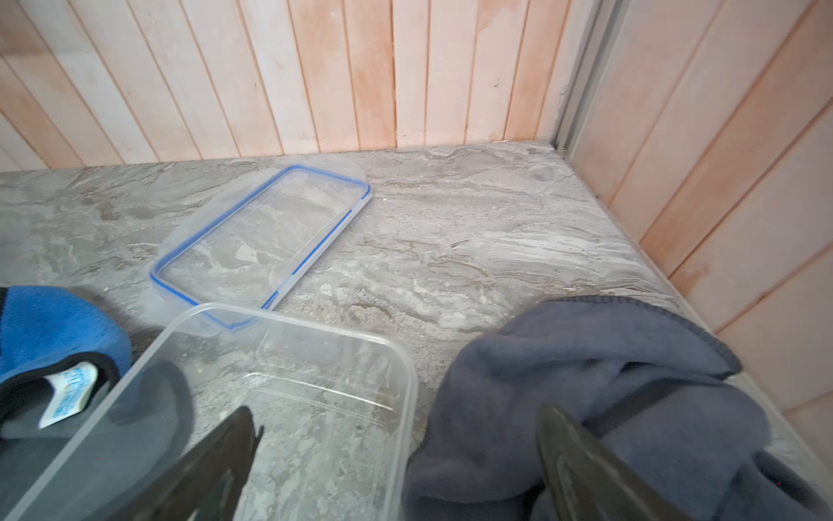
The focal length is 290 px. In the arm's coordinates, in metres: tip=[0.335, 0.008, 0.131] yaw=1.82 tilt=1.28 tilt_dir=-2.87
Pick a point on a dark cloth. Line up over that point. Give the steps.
Dark cloth: at (608, 383)
Where the gripper would land: (412, 489)
Offset right in the picture ≈ 0.107 m
Offset up in the picture ≈ 0.037 m
Picture right, in the arm's axes = (cos(yaw), sin(yaw)) = (cos(1.82), sin(1.82)) = (-0.247, 0.969)
Picture up, in the arm's axes = (-sin(yaw), cos(yaw)) = (-0.969, -0.247)
Move = offset right × picture right + offset up × picture up = 0.107 × (-0.247, 0.969) + 0.037 × (-0.969, -0.247) = (-0.062, 0.095) m
Target = tip + move = (0.335, 0.008) + (-0.062, 0.095) = (0.273, 0.103) m
Distance to move = √((-0.062)² + 0.095²) = 0.113 m
Lined up before moving (within 0.02 m)? 0.113 ≥ 0.02, so no
